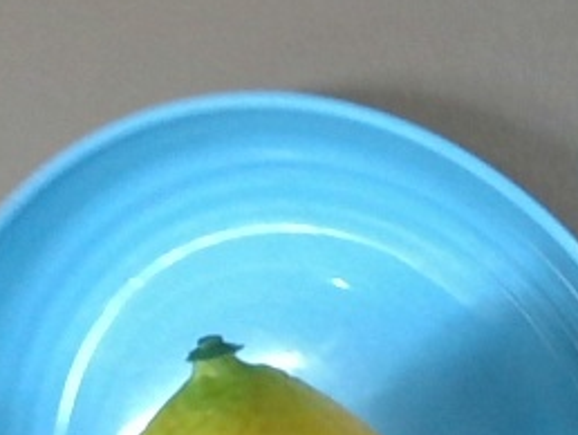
Verify: pixel [292, 393] has smaller depth from the camera than pixel [453, 57].
Answer: Yep
Estimate the camera's range to the blue plate located at [558, 344]. (in metres)
Answer: 0.176 m
Give me the range from the camera to pixel [390, 135]. (in metres)
Answer: 0.177 m
Give me the depth of pixel [202, 234]. (in metres)
Answer: 0.202 m
Can you tell how far pixel [554, 359] is from the camera in metres?
Answer: 0.177 m
Can you tell how far pixel [429, 117] is from the camera in metres?
Answer: 0.194 m
Please estimate how far the blue plate located at [558, 344] lies from pixel [390, 135]. (in metres)
Answer: 0.055 m
Where along the depth axis is pixel [57, 167], counting from the camera in metres?
Answer: 0.194 m
